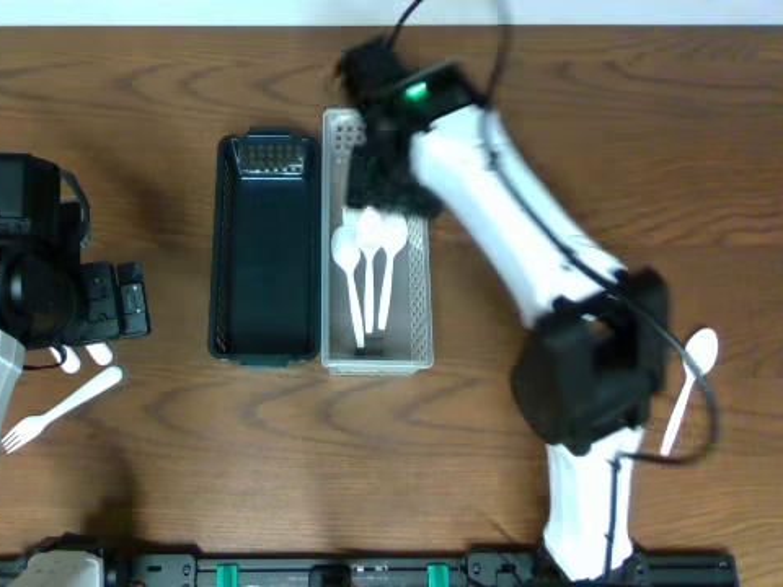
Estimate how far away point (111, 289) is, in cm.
62.0
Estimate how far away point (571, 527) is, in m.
0.635
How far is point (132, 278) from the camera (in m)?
0.647
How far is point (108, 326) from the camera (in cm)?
61.7
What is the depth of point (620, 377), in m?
0.523
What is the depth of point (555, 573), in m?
0.698
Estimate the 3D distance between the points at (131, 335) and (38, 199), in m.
0.153
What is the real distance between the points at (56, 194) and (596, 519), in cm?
49.9
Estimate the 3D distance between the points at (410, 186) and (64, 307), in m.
0.341
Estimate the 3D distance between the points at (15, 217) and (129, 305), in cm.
15.5
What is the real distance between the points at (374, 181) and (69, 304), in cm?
33.7
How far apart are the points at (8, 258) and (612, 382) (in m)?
0.411
